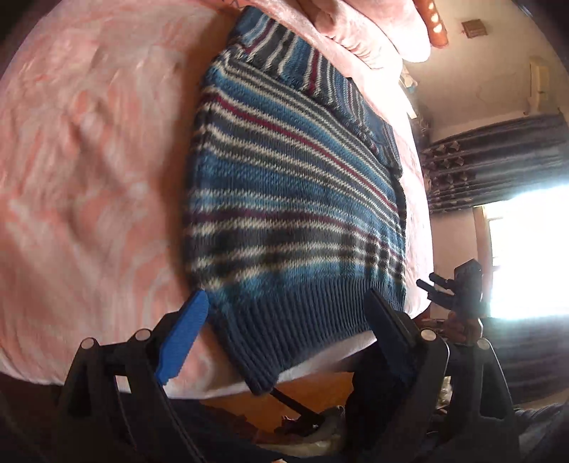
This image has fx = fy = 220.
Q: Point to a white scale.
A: I don't see a white scale.
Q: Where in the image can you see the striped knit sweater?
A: <292, 185>
